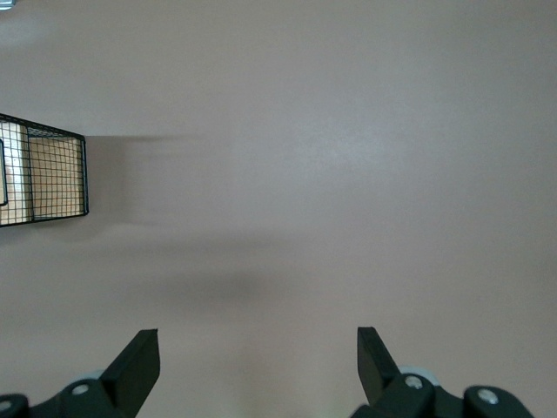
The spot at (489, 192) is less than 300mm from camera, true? no
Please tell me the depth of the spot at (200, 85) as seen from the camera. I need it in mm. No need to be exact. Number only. 644
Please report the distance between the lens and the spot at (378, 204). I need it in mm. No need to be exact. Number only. 651
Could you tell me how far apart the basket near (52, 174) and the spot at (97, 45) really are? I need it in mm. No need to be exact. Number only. 267
